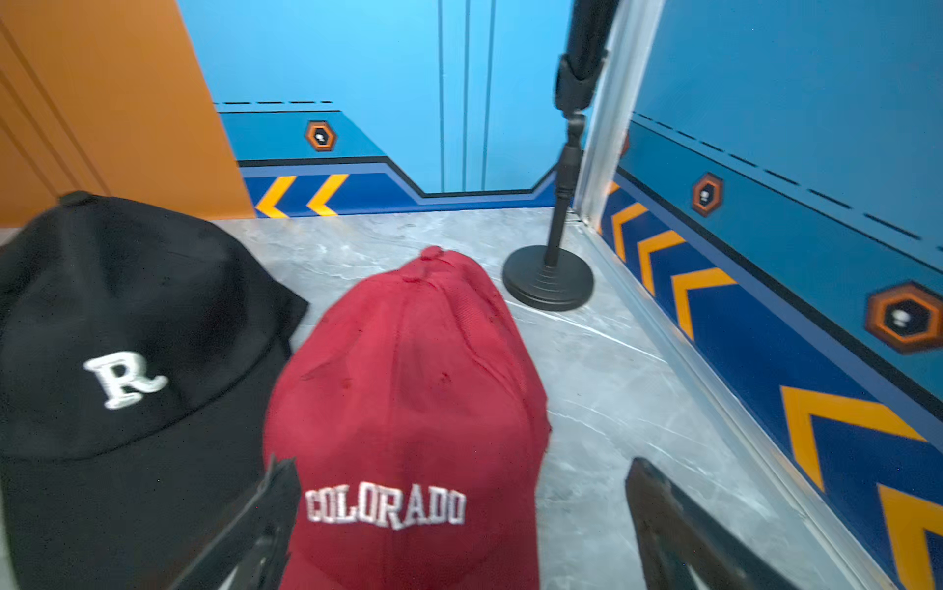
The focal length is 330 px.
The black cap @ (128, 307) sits 9.2 inches from the gripper's fingertips.
